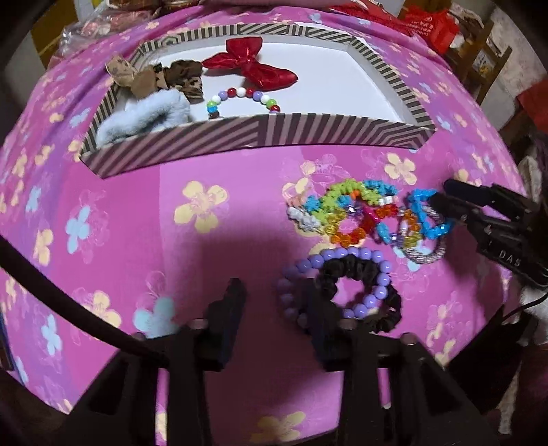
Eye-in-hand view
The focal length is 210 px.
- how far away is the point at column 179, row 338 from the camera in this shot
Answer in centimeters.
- about 6.6 centimeters
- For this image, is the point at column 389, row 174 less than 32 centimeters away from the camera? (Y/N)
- Y
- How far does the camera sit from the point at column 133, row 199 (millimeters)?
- about 138 millimeters
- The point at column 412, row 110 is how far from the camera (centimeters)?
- about 17.4 centimeters
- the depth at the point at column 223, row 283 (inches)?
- about 5.0 inches
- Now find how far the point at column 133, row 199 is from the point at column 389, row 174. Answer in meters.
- about 0.220 meters
